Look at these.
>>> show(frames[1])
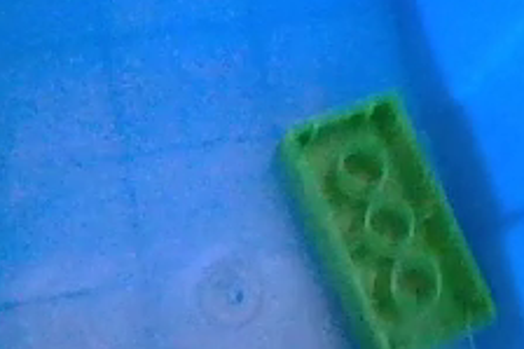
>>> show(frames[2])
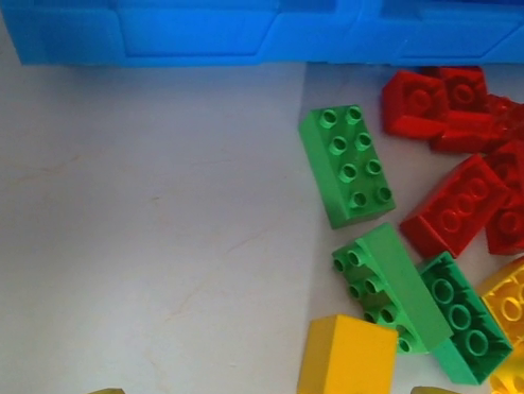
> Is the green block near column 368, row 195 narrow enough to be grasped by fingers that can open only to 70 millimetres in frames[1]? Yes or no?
yes
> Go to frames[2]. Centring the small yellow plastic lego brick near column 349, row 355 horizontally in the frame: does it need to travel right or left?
left
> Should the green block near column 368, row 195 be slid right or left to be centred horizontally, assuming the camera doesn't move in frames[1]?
left
